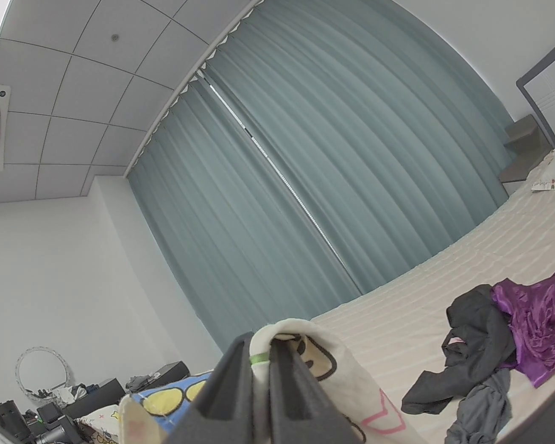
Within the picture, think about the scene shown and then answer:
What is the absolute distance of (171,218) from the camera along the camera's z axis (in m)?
2.24

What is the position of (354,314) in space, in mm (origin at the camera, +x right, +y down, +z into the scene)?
(435, 511, 1148)

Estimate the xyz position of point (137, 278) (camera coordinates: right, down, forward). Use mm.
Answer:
(-1442, 593, 1961)

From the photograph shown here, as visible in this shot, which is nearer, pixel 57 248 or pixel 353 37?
pixel 353 37

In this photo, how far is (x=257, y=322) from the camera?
1942 millimetres

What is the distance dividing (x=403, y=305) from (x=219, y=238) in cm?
159.2

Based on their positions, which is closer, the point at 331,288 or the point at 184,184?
the point at 331,288

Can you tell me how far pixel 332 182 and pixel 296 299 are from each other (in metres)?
0.97

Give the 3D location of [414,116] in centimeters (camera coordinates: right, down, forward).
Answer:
(94.4, -70.4, 127.9)

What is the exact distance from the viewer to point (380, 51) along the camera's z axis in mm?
1279

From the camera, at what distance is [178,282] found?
2.30 meters

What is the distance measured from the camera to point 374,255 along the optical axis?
4.896 ft

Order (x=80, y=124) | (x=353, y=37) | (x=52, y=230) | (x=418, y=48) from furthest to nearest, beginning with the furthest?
(x=52, y=230)
(x=80, y=124)
(x=353, y=37)
(x=418, y=48)

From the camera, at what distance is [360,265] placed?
153.6 centimetres

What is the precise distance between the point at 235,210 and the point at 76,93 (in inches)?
71.07

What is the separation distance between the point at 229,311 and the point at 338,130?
74.31 inches

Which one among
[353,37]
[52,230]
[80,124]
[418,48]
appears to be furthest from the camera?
[52,230]

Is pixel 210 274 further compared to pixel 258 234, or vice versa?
pixel 210 274

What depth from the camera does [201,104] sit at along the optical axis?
1.93 m

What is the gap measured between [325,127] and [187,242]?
1718 millimetres

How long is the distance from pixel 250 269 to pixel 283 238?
42.9 centimetres

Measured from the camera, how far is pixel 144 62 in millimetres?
1476

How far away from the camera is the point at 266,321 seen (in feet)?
6.12
